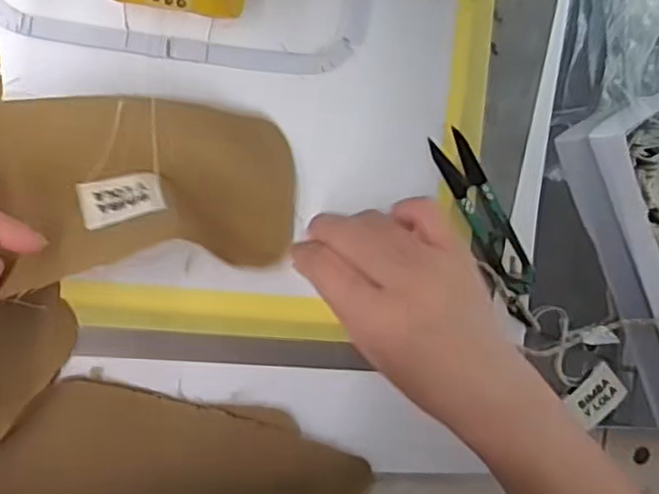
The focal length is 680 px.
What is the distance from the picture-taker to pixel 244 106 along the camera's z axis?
1.218 ft

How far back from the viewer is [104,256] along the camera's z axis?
0.318 m

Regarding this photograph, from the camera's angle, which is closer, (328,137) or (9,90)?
(9,90)

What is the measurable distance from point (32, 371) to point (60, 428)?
0.034m

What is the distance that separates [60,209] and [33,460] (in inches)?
5.25

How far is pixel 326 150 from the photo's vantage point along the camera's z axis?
1.266 ft

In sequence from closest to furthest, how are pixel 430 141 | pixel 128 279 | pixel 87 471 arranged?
pixel 128 279
pixel 87 471
pixel 430 141

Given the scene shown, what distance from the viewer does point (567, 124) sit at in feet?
1.529

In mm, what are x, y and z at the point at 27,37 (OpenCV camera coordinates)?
(-153, -107, 331)

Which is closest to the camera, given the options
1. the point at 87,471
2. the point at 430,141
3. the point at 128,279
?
the point at 128,279

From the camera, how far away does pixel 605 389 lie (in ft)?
1.473

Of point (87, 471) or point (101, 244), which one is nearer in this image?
point (101, 244)

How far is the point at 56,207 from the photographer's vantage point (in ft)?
1.054

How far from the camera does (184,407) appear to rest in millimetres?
366

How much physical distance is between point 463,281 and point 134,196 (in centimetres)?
16.2

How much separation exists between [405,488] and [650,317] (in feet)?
0.611

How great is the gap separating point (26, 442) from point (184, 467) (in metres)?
0.085

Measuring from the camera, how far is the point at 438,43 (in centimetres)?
39.4

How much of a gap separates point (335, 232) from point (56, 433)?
0.180 metres

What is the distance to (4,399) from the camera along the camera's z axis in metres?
0.335

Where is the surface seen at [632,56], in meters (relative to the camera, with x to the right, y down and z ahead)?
(0.179, -0.114, 0.424)

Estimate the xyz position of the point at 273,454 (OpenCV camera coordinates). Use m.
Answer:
(-0.032, 0.117, 0.387)
